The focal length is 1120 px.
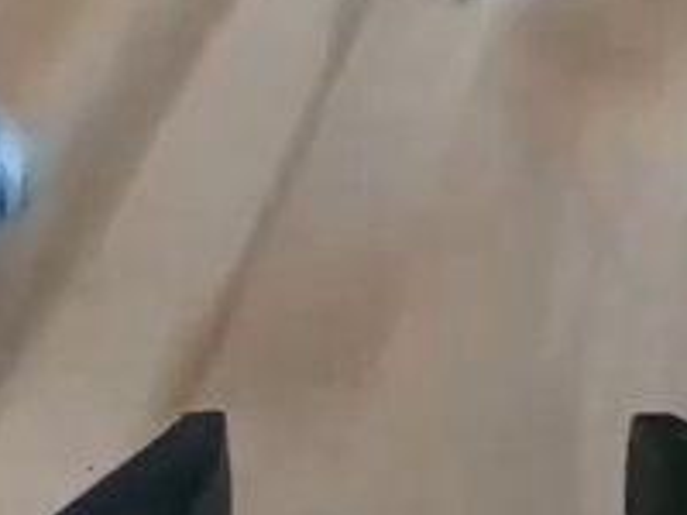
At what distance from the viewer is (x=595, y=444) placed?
1.123 feet

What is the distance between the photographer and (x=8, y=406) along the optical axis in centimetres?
29.3

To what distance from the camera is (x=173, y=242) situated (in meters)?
0.340

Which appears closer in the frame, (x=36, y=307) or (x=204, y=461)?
(x=204, y=461)

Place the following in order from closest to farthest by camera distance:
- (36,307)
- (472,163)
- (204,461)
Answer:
(204,461) → (36,307) → (472,163)

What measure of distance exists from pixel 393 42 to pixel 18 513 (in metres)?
0.232

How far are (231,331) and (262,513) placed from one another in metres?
0.057

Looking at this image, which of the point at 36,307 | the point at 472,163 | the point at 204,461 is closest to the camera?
the point at 204,461

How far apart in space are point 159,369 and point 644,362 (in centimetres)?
16.0

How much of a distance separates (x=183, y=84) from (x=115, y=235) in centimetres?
7.1

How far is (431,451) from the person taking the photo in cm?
32.4

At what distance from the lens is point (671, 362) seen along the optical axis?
371mm

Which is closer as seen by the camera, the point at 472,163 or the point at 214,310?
the point at 214,310

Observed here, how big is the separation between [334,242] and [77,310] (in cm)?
8.7

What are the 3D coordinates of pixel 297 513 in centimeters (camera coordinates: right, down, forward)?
(-1.3, 6.9, 30.0)

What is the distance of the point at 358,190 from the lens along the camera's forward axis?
37.5cm

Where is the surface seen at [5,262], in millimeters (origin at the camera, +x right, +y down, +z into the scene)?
(-98, 2, 318)

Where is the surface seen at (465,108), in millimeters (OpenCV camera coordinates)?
(45, -56, 416)

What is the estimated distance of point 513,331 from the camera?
0.359m

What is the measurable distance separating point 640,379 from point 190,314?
0.148 m

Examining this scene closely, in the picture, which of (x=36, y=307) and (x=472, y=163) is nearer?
(x=36, y=307)

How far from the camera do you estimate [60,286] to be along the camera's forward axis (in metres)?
0.319

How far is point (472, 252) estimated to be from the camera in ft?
1.228
